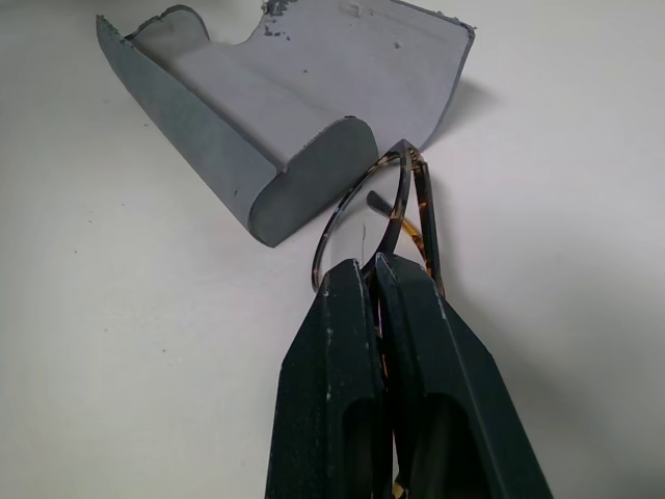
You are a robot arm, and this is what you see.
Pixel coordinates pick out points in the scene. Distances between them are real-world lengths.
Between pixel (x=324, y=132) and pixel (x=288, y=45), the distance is thirteen centimetres.
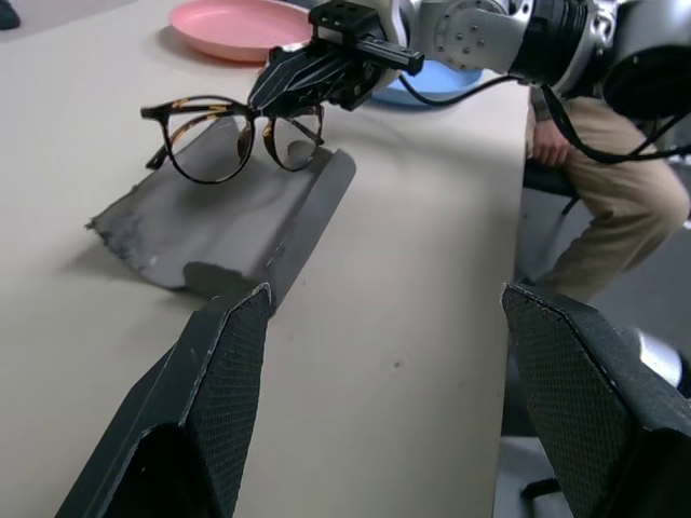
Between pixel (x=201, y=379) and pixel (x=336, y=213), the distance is twenty-six centimetres.
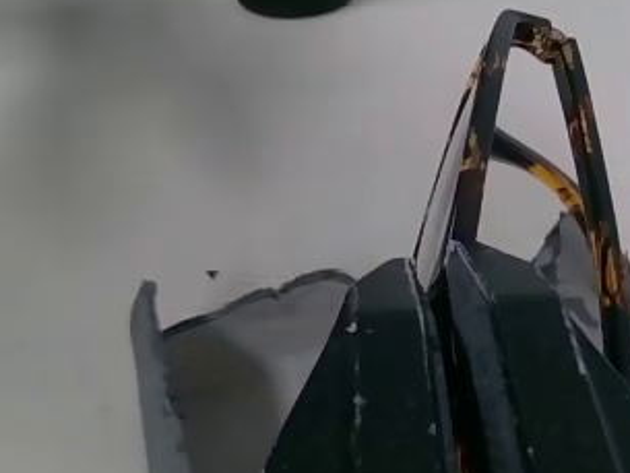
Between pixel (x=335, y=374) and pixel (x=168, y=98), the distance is twenty-eight centimetres.
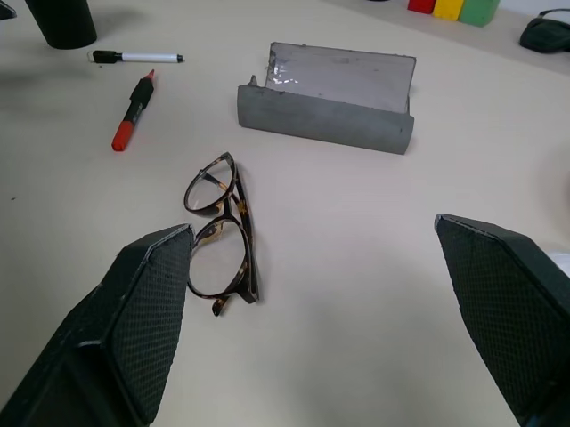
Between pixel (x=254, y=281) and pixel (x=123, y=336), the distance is fifteen centimetres.
